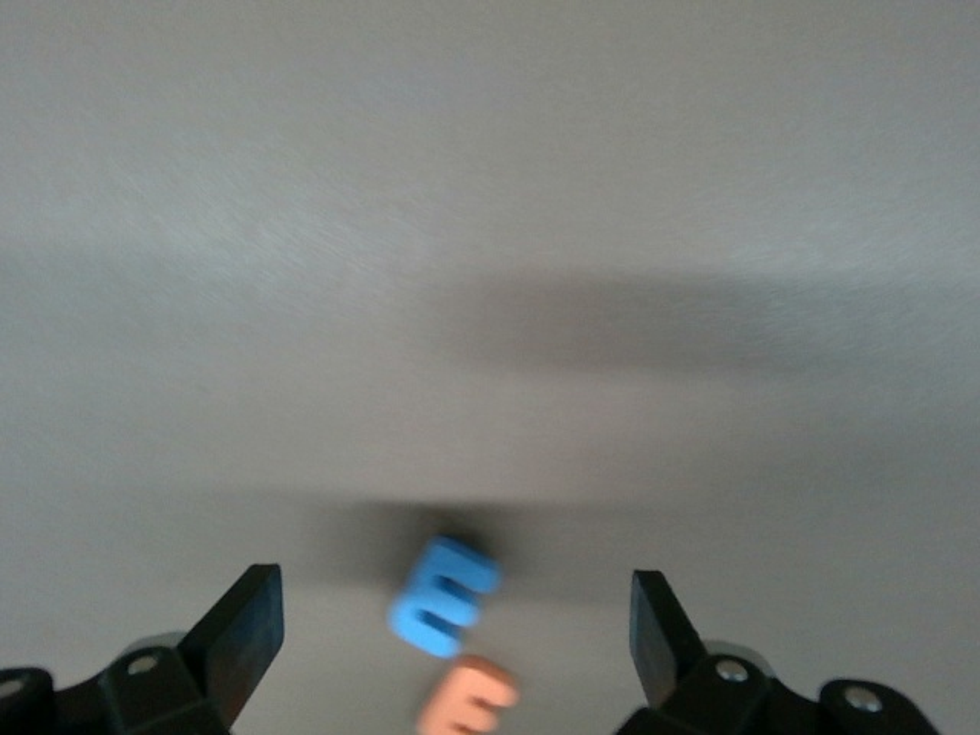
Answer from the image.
Determine whether the gripper is lined up with the orange letter at pixel (x=475, y=688) to a tolerance of 0.9 inches. Return a boolean.
False

How far must the jaws travel forward to reach the level of the orange letter at pixel (x=475, y=688)? [inches] Digits only.
1.3

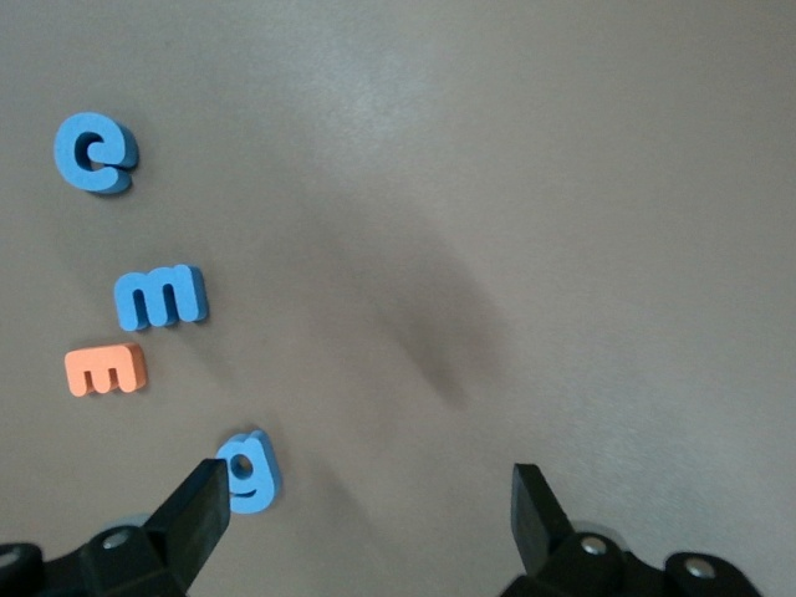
How far must the jaws travel forward to reach the level of the orange letter at pixel (x=101, y=370)? [inches] Digits only.
1.7

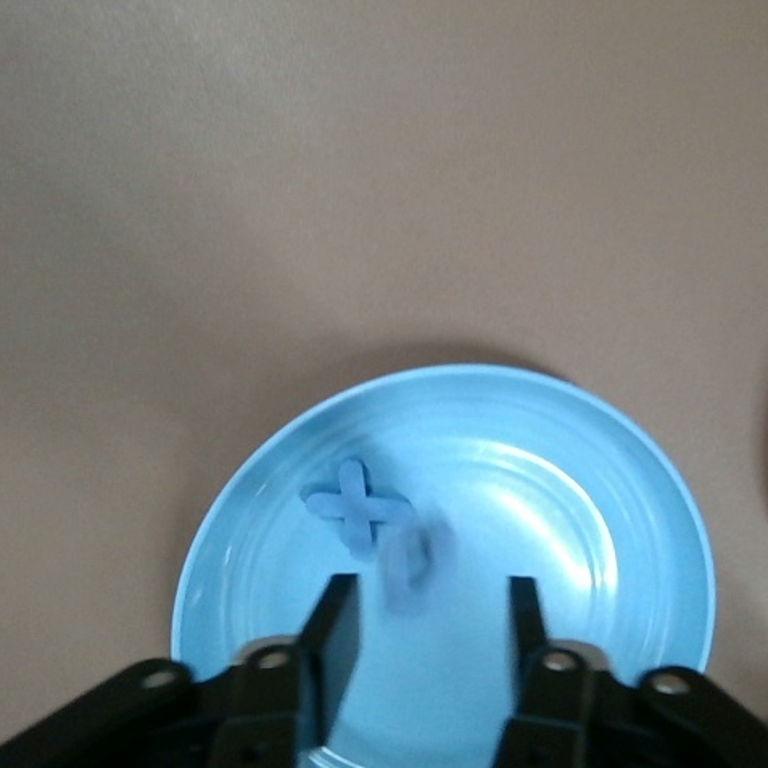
How far must the jaws travel forward to reach the level of the blue plate at pixel (x=528, y=478)? [inches] Digits only.
3.1

